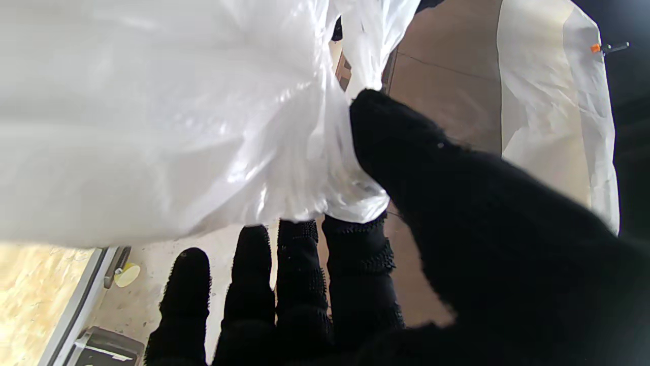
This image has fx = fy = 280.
If you measured from the camera, would the point at (424, 301) or the point at (448, 72) be closer?
1) the point at (448, 72) 2) the point at (424, 301)
2
How far apart, point to point, are the point at (113, 298) and the point at (448, 72)?
1) 142 cm 2) 88 cm
2
Quick one: depth of the point at (485, 129)?
1) 17 cm 2) 65 cm 3) 33 cm 4) 126 cm
2
Which is further into the scene, the point at (439, 69) or the point at (15, 323)?
1) the point at (439, 69) 2) the point at (15, 323)
1
Which one is more in the foreground, the point at (113, 298) or the point at (42, 252)?
1) the point at (42, 252) 2) the point at (113, 298)
1
